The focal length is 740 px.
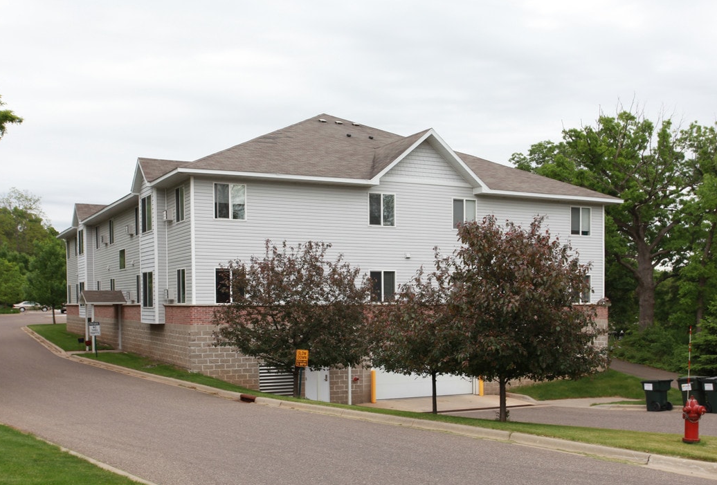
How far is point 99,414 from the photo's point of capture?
55.1 ft

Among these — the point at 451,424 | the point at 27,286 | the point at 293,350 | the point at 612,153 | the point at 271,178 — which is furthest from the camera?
the point at 27,286

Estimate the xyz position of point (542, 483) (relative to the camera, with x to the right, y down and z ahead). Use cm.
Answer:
(232, 302, 933)

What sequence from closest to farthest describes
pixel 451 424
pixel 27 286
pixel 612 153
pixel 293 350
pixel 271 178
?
pixel 451 424 < pixel 293 350 < pixel 271 178 < pixel 612 153 < pixel 27 286

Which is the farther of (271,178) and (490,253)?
(271,178)

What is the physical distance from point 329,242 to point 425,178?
4.98 meters

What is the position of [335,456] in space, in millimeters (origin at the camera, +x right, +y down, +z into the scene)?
(-351, 3242, 11225)

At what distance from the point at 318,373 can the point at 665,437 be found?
52.8 ft

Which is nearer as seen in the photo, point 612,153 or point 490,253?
point 490,253

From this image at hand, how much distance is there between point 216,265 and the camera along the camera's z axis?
26.4 m

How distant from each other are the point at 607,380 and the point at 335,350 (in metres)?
16.0

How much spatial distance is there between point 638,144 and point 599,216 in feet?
38.1

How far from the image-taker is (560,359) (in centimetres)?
1544

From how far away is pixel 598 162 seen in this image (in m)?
43.7

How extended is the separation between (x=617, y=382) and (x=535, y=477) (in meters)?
24.4

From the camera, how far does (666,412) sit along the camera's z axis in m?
25.2

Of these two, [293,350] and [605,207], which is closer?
[293,350]

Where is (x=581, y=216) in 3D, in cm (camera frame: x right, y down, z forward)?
(1021, -120, 3400)

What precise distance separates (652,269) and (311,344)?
29451 mm

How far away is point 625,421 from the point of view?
72.7 ft

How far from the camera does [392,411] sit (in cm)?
1864

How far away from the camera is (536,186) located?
32.9 meters

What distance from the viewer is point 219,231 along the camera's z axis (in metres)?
26.5
